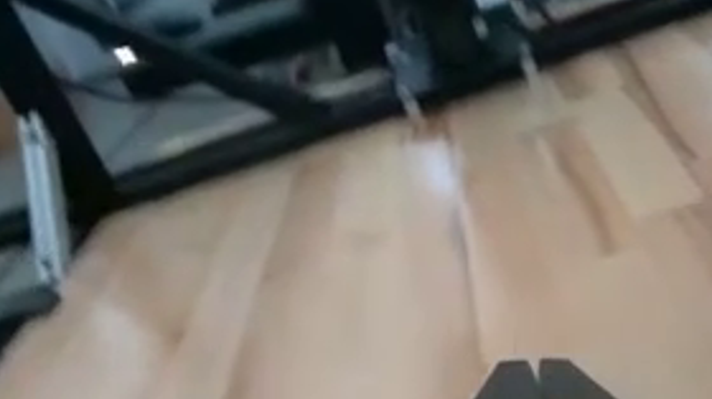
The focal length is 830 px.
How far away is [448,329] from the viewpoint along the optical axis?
1.359 feet

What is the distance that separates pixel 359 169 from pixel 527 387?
578mm

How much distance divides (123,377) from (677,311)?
32.3 cm

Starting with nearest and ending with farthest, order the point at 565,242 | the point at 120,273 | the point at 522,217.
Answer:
1. the point at 565,242
2. the point at 522,217
3. the point at 120,273

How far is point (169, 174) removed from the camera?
800 mm

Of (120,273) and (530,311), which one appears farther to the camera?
(120,273)

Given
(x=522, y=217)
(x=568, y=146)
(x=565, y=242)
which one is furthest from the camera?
(x=568, y=146)

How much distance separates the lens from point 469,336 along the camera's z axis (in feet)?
1.31

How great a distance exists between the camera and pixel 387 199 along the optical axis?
593 mm

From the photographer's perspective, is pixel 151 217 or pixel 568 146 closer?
pixel 568 146

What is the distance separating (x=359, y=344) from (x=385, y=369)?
0.106 ft

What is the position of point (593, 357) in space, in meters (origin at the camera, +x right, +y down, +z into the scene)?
(0.105, 0.070, 0.349)

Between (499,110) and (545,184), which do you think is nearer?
(545,184)

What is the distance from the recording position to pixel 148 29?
29.72 inches

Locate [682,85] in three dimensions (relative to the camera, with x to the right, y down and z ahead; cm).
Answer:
(23.7, -8.3, 57.5)

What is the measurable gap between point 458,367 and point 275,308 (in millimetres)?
156

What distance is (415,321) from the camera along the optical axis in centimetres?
43.2

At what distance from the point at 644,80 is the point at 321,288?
30.1 cm

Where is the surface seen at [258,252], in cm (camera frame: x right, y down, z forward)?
(-6.7, 3.9, 59.5)

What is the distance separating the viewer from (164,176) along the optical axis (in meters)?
0.80

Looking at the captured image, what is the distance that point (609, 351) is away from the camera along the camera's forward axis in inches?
13.73

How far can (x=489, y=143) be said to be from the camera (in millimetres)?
613

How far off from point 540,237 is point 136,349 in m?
0.26
